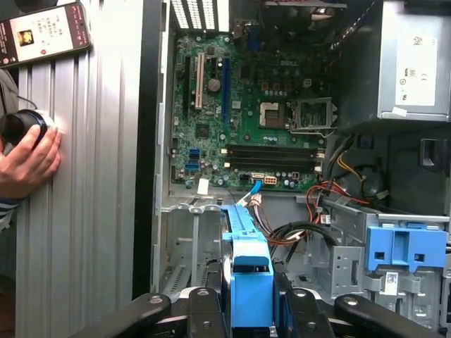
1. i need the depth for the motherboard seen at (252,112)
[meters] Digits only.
0.44
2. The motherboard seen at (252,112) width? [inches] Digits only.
10
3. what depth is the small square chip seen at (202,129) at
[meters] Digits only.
0.44
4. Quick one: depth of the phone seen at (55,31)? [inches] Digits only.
18
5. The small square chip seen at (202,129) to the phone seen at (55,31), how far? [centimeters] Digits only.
29
